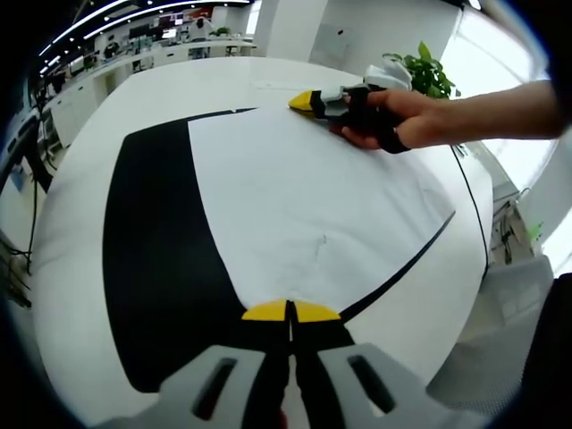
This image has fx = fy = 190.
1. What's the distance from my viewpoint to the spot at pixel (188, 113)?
24.6 centimetres
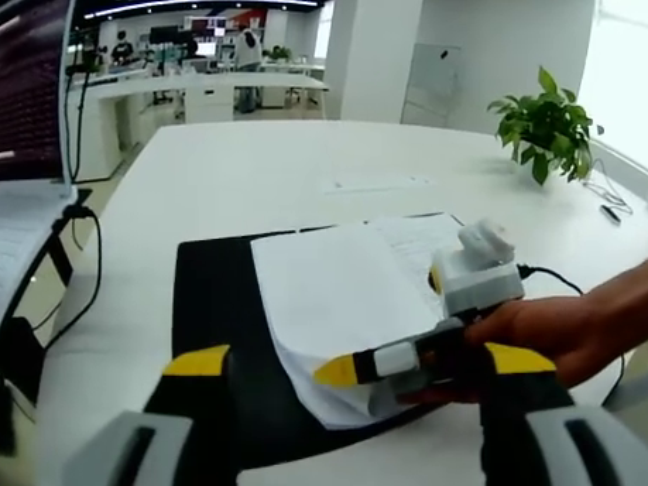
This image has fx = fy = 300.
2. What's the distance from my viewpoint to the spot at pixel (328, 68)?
281.7 centimetres
